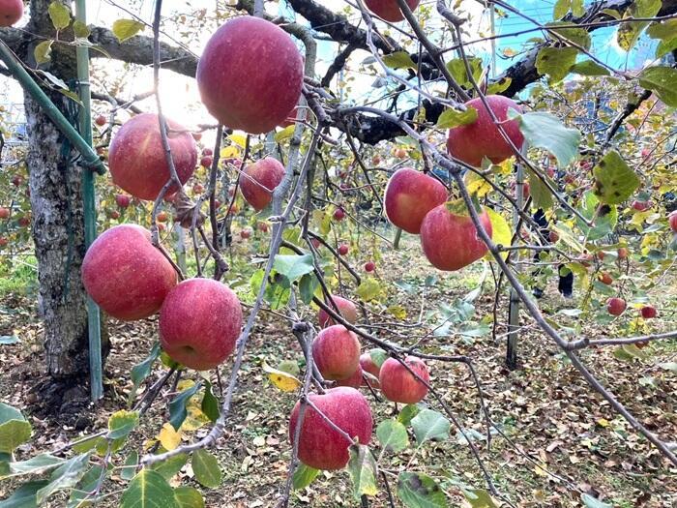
| the ripe red apple near 250,74 width estimate | 9.4 cm |
| the ripe red apple near 250,74 distance from viewpoint | 56.6 cm |
